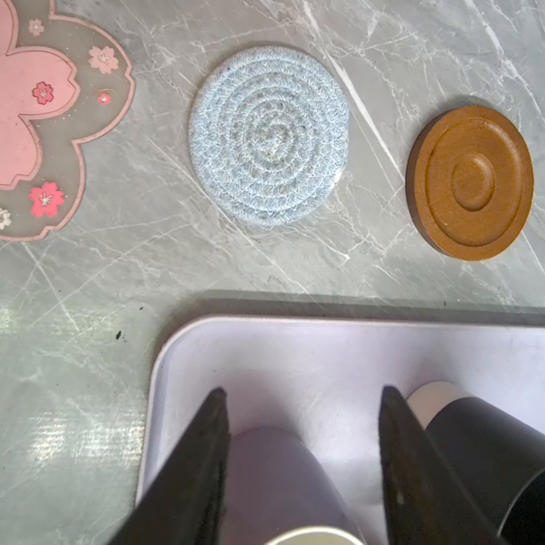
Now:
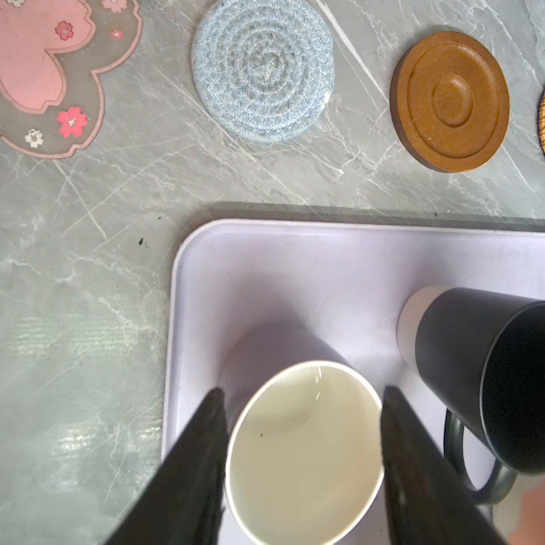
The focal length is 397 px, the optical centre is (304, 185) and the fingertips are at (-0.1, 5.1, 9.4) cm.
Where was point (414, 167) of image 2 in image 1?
[426, 252]
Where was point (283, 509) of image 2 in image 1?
out of view
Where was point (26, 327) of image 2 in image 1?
out of view
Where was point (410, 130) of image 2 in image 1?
[425, 215]
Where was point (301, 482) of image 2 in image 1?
out of view
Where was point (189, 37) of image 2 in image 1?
[188, 104]
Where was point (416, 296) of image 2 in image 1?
[418, 397]
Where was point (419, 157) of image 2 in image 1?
[432, 243]
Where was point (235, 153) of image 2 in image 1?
[231, 236]
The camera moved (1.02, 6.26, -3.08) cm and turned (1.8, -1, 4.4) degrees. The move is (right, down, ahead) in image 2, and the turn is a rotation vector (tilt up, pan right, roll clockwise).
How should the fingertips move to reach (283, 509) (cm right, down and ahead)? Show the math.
Same point in image 1: out of view, so can't triangulate
Depth ≈ 21.4 cm
Right of the camera ≈ -1.1 cm
Down from the camera ≈ 16.4 cm
Offset = (right, down, depth) − fingertips = (-1.1, 16.4, 21.4) − (-0.1, 5.1, 9.4) = (-1.0, 11.3, 12.0) cm
Between the fingers? no
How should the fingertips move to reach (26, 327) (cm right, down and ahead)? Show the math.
Same point in image 1: out of view, so can't triangulate
Depth ≈ 24.1 cm
Right of the camera ≈ -16.9 cm
Down from the camera ≈ 8.1 cm
Offset = (right, down, depth) − fingertips = (-16.9, 8.1, 24.1) − (-0.1, 5.1, 9.4) = (-16.8, 3.0, 14.7) cm
Between the fingers? no
